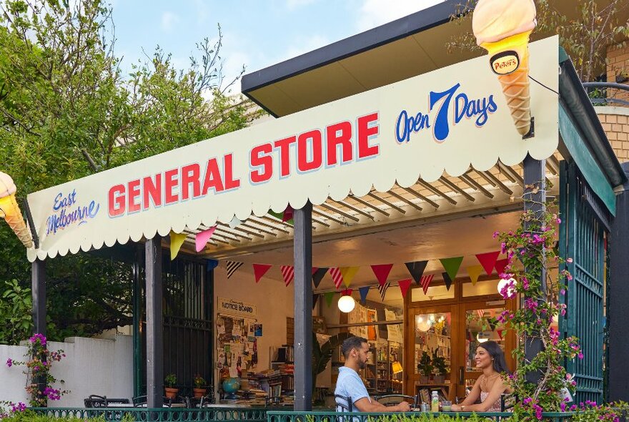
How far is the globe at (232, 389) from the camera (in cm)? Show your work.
Opposite edges: (231, 377), (231, 398)
Physical size ≈ 32.0 cm
Size in the image = 398 - 377 = 21 px
Focal length ≈ 720 px
Depth = focal length × physical size / size in the image = 720 × 32.0 / 21 = 1097.1 cm
